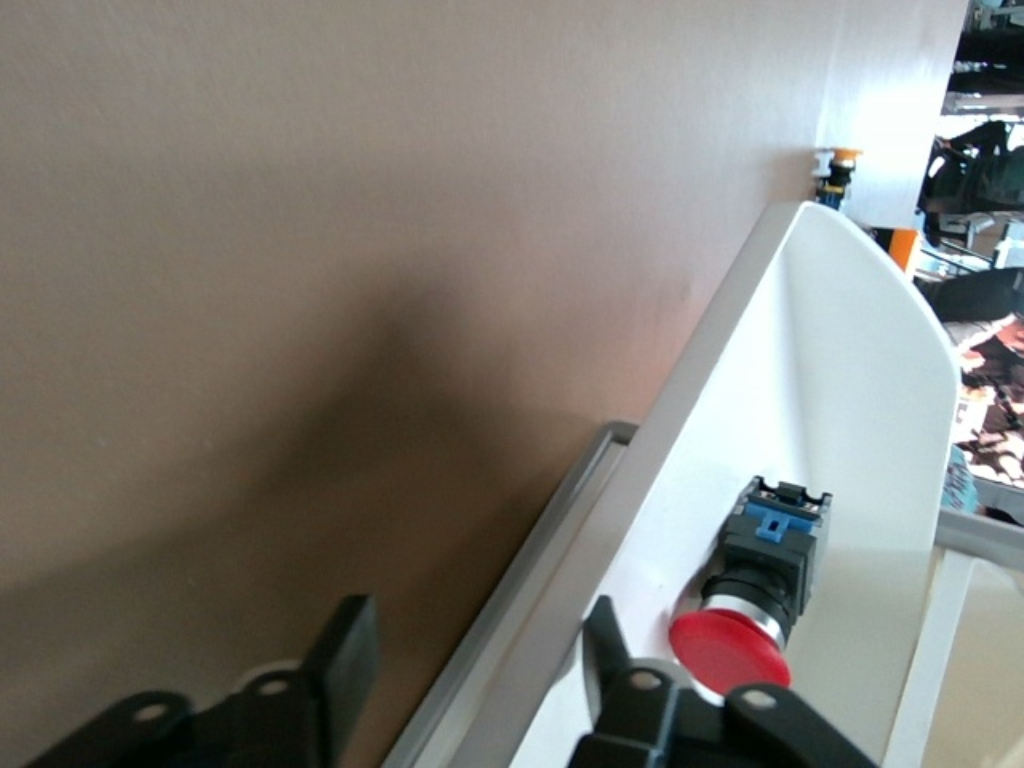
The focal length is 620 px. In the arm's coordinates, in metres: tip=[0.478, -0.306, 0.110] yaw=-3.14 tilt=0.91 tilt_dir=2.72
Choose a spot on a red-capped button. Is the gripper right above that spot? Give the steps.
Red-capped button: pixel (720, 647)
Spot straight below the gripper: (252, 479)
Offset right in the picture ≈ 0.063 m
Offset up in the picture ≈ -0.031 m
Picture right, in the arm's axes = (cos(yaw), sin(yaw)) = (cos(-3.14), sin(-3.14)) = (-1.000, -0.002)
Picture up, in the arm's axes = (-sin(yaw), cos(yaw)) = (0.002, -1.000)
Move = offset right · picture right + offset up · picture up = 0.063 · (-1.000, -0.002) + (-0.031) · (0.002, -1.000) = (-0.063, 0.031) m
New position = tip + move = (0.478, -0.306) + (-0.063, 0.031) = (0.415, -0.275) m
Distance to move = √((-0.063)² + 0.031²) = 0.070 m
Lined up (within 0.02 m)? 0.070 ≥ 0.02, so no
